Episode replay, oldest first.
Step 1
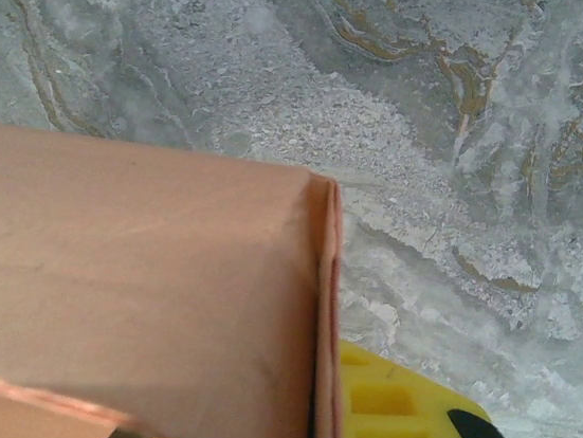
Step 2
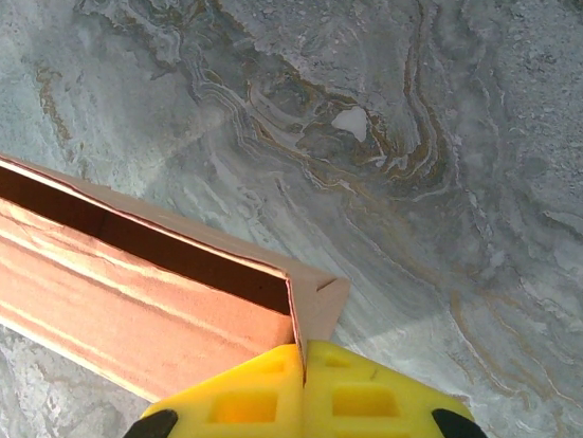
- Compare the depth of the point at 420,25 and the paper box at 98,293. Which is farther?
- The point at 420,25
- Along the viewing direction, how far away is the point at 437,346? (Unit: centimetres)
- 20.0 cm
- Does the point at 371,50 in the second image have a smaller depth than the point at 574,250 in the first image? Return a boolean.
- False
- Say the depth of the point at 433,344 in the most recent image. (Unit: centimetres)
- 20.1 cm
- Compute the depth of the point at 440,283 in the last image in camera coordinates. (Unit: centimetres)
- 20.6 cm
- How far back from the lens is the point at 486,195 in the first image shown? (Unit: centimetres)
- 17.3 cm
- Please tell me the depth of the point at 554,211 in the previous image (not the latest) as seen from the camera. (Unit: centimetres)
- 17.3 cm
